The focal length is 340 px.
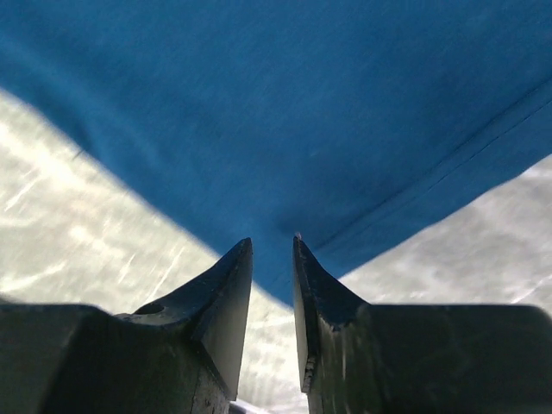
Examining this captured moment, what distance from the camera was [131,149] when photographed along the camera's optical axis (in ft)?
0.493

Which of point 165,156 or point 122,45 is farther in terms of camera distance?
point 165,156

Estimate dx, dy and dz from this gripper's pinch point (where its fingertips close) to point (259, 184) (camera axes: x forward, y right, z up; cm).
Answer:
(0.6, -0.5, 2.8)

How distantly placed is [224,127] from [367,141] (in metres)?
0.058

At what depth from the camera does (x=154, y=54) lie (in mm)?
120

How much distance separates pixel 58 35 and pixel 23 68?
2.4cm

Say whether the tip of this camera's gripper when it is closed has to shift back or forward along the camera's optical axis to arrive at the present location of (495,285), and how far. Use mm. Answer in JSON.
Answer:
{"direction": "forward", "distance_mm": 24}

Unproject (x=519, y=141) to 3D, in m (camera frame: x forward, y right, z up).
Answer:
(0.121, 0.085, 0.023)

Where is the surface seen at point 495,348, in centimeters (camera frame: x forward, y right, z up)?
(3.1, 2.0, -1.3)

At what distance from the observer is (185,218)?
0.175m

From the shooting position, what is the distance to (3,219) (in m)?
0.201

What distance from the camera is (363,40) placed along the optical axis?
0.108 meters

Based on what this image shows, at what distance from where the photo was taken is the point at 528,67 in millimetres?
105

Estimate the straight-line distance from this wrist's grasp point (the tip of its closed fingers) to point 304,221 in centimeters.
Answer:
2.4

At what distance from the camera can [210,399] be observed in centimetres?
7.9

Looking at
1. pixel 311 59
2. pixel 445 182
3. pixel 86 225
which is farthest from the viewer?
pixel 86 225

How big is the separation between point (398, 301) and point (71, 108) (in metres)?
0.190

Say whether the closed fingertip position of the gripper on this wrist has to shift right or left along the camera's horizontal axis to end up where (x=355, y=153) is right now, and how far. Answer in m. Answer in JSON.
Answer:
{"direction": "right", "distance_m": 0.035}

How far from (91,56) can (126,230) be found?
96 mm

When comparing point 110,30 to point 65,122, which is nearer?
point 110,30

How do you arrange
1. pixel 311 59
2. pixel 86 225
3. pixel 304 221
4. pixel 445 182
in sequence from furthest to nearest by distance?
pixel 86 225
pixel 304 221
pixel 445 182
pixel 311 59

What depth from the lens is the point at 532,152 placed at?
4.84 inches

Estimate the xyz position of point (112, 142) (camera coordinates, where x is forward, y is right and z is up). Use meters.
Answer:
(0.149, -0.075, 0.028)

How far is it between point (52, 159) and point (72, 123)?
0.031m

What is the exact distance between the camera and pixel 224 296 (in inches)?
3.51

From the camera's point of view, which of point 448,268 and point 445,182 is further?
point 448,268

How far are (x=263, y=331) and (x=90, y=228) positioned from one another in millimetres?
131
